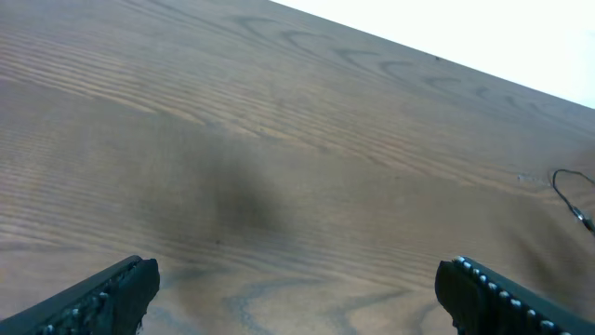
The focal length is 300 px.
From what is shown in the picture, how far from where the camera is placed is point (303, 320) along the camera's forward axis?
0.319 meters

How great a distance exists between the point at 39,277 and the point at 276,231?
8.98 inches

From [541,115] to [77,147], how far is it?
0.898 meters

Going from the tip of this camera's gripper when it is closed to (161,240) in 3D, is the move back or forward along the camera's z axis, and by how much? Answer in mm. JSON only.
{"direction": "forward", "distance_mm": 222}

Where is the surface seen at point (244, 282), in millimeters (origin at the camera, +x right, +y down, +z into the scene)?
(-58, 122, 321)

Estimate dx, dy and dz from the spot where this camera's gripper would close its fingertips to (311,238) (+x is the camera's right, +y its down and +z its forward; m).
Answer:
(0.016, 0.053, 0.274)

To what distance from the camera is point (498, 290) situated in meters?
0.072

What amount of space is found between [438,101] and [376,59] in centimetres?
15.1

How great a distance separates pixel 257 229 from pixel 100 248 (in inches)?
6.28

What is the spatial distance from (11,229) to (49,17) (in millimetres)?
315

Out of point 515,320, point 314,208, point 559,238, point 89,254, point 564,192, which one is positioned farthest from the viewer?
point 564,192

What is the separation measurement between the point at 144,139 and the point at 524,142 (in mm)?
703

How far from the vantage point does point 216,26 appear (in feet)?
1.694

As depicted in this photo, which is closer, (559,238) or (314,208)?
(314,208)

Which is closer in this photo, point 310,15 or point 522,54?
point 310,15

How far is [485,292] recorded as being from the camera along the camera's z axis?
7.6 cm

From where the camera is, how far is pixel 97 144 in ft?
1.144

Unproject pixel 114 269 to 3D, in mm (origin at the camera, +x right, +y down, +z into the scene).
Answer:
(-49, 27, 80)

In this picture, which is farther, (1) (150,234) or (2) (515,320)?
(1) (150,234)

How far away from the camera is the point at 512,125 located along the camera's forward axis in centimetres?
63.8

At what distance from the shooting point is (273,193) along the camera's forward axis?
386 mm

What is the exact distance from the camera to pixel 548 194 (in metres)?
0.553

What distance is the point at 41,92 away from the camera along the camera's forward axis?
361mm

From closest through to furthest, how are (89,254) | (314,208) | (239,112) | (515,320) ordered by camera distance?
(515,320), (89,254), (314,208), (239,112)

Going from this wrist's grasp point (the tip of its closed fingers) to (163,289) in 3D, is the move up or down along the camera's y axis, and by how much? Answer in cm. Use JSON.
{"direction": "down", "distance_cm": 8.6}

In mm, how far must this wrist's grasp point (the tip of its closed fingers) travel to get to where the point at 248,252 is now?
257

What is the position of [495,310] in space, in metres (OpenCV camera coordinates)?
(0.048, 0.035, 0.074)
